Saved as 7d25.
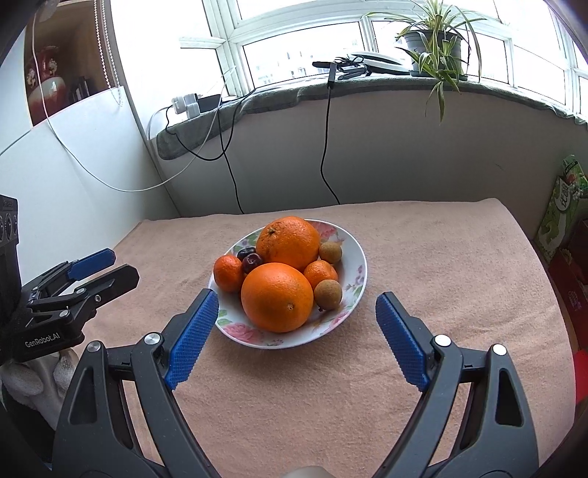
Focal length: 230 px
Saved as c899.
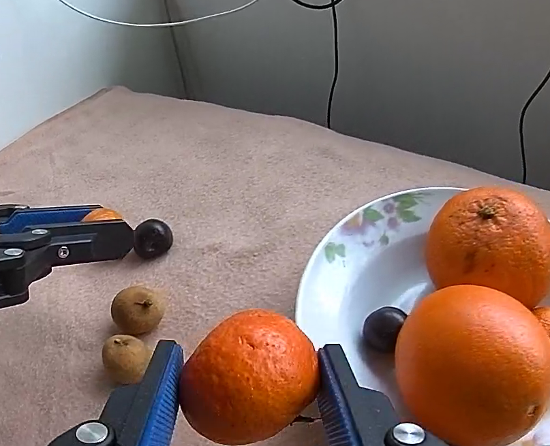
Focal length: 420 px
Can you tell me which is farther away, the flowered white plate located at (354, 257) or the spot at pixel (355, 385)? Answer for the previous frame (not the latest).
The flowered white plate located at (354, 257).
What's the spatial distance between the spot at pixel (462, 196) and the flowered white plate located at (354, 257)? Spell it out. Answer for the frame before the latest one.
Four hundred four millimetres.
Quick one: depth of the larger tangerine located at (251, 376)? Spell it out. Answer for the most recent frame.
Ninety-seven millimetres.
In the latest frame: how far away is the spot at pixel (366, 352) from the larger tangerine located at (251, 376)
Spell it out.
One hundred fourteen millimetres.
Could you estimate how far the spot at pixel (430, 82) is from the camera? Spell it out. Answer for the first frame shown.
Three hundred four millimetres.
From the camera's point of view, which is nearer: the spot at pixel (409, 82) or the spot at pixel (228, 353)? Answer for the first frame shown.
The spot at pixel (228, 353).
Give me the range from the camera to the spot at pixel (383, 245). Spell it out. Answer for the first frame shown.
Two hundred seventy-five millimetres.
